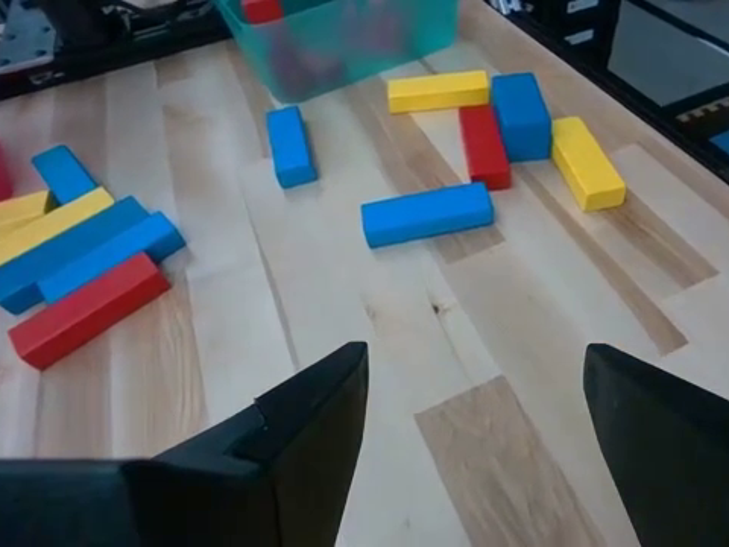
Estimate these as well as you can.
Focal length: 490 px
Input: Left or right: where is the red block at (53, 333) relative to the jaws?
Output: Left
Input: How far does the hand have to reach forward to get level with the yellow block at (597, 184)?
Output: About 19.1cm
Input: fingers to the blue block at (441, 211) how far
Output: About 18.2cm
Input: If I want the fingers aimed exactly at the yellow block at (597, 184), how do I shift them without going forward?
Output: Right by 8.4cm, then up by 0.9cm
Input: From where this photo was taken, how far away is the red block at (53, 333)?
Output: About 25.0cm
